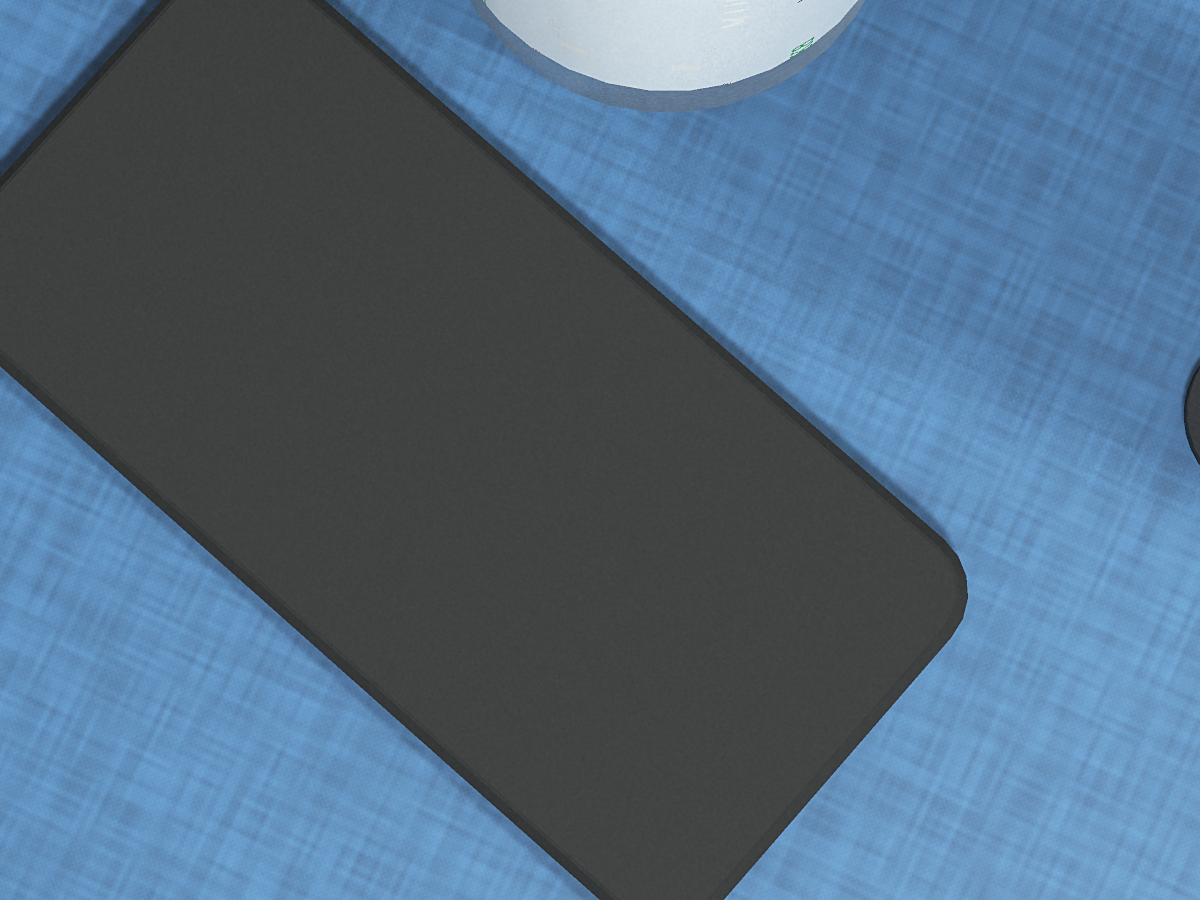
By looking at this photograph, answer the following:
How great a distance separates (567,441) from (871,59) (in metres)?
0.07

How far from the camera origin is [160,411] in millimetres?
395

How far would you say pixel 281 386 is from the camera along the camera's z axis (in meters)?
0.40

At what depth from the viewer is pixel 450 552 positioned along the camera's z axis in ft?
1.29

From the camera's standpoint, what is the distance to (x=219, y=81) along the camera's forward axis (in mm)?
399

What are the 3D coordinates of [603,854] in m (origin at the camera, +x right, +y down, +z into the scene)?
(0.001, 0.058, 0.389)

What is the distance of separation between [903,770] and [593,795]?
46mm

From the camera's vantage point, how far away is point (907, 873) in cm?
39.7

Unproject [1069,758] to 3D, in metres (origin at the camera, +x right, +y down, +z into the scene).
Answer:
(0.068, 0.045, 0.398)

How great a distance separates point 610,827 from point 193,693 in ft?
0.21

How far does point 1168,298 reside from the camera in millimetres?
404

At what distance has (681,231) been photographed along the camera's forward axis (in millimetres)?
405

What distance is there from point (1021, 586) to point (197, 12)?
147mm

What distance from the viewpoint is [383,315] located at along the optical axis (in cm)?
39.6

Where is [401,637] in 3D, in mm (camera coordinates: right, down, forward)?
(-28, 27, 392)

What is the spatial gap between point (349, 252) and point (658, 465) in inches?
2.14

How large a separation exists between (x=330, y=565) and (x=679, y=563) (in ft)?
0.16

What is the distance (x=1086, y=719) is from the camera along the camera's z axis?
399 mm
